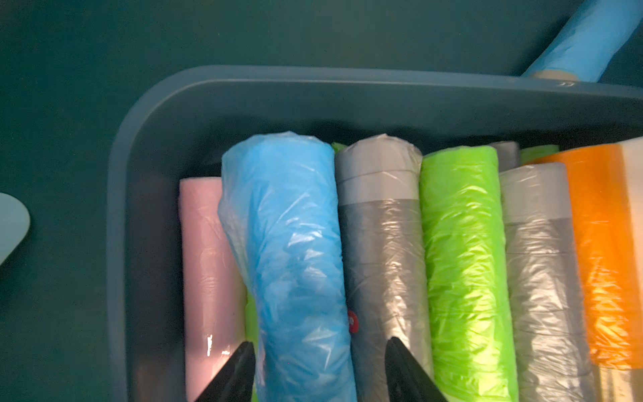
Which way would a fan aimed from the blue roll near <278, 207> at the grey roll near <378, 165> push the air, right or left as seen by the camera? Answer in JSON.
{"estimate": "right"}
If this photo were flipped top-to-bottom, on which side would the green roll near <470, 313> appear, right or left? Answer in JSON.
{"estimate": "right"}
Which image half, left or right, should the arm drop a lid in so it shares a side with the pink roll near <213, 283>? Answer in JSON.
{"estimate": "left"}
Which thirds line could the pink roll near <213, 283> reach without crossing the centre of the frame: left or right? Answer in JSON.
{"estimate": "left"}
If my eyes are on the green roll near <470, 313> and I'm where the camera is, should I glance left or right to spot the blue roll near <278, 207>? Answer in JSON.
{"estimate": "left"}
